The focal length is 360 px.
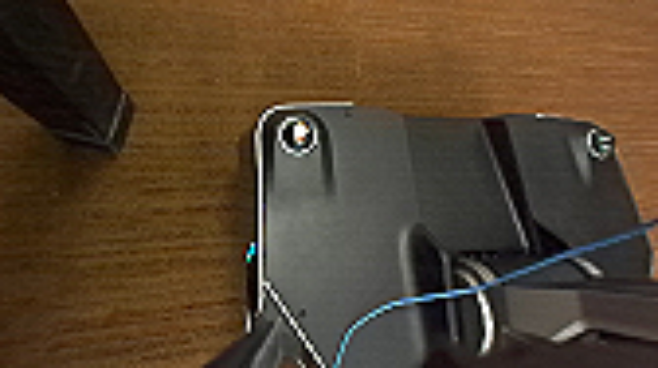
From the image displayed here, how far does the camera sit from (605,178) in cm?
61.7

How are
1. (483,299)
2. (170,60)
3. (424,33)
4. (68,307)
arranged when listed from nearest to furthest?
(483,299) → (68,307) → (170,60) → (424,33)

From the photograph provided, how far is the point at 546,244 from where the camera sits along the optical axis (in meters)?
0.537

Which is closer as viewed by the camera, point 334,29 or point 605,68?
point 334,29

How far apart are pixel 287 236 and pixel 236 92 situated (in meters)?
0.449

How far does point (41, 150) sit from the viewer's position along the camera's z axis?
698 mm

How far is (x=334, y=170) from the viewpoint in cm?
49.2

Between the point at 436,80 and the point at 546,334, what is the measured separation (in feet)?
2.263

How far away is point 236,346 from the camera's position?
10.7cm

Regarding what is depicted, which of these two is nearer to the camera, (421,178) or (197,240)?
(421,178)

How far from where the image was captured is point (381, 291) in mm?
452

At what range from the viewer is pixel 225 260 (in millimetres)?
710

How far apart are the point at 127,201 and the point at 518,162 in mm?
724

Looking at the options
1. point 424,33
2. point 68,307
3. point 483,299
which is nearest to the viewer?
point 483,299

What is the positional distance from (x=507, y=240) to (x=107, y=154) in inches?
29.60

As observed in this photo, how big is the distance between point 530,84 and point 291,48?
25.55 inches

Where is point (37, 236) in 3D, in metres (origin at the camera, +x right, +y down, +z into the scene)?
(-0.544, 0.098, 0.662)

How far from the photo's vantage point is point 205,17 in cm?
78.4

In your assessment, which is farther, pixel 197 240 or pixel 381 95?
pixel 381 95

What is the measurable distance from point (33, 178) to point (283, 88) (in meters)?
0.524

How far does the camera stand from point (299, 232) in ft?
1.494

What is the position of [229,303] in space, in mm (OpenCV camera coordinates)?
(-195, 234, 698)

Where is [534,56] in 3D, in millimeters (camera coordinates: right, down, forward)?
(567, -352, 978)
